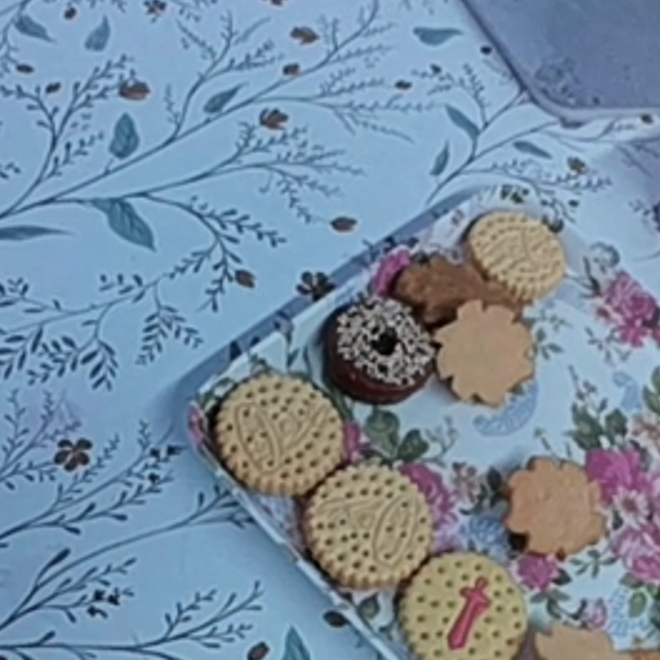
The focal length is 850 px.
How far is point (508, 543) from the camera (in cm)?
32.8
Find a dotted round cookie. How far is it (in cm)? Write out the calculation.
Location: (371, 531)
Edge pixels: (306, 527), (431, 527)
Span in the image = 431 - 306 = 125 px
True span: about 4.7 cm
Depth = focal length * true span / span in the image = 850 * 4.7 / 125 = 32.0 cm
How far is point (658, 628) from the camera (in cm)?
32.4
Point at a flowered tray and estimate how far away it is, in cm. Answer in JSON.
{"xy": [608, 393], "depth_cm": 37.4}
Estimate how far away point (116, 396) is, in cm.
32.7
